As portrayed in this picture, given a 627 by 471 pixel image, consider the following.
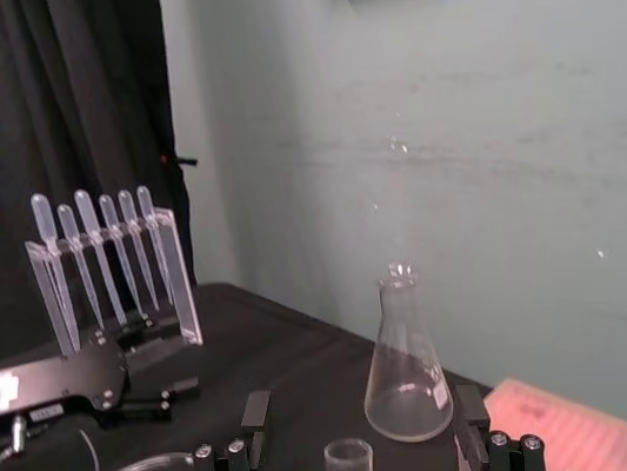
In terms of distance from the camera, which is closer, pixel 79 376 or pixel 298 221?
pixel 79 376

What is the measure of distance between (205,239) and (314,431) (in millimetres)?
1163

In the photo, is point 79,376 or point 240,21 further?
point 240,21

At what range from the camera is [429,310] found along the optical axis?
871 millimetres

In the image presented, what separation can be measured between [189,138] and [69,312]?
93.3 centimetres

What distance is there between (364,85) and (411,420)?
1.988 ft

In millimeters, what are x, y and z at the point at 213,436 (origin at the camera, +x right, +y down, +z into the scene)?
(-100, 202, 468)

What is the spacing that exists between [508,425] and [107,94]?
0.84 metres

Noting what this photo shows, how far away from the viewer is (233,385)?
546mm

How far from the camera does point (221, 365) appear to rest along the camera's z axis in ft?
1.95

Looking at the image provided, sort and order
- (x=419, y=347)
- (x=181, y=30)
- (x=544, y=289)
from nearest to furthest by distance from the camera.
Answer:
(x=419, y=347)
(x=544, y=289)
(x=181, y=30)

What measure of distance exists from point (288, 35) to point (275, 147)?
0.25m

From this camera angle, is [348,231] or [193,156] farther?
[193,156]

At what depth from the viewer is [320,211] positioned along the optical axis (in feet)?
3.40

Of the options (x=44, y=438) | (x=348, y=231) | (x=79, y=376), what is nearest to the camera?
(x=79, y=376)

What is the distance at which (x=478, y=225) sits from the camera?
735 mm

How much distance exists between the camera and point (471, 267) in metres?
0.77

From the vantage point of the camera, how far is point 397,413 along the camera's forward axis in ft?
1.36

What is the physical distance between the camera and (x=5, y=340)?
1133mm

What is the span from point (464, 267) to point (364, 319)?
0.32 metres

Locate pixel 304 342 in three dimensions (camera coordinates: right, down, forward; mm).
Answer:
(-12, 142, 616)

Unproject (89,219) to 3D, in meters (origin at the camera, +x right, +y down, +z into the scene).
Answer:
(-0.261, -0.018, 0.554)

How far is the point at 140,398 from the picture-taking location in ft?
1.21
